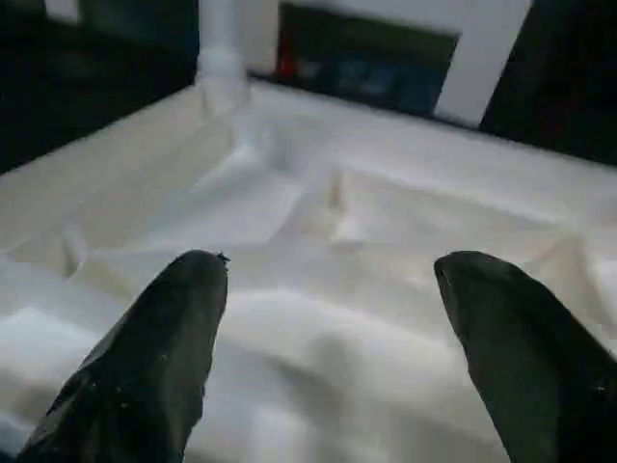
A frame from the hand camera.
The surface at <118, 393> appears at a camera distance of 60 millimeters.
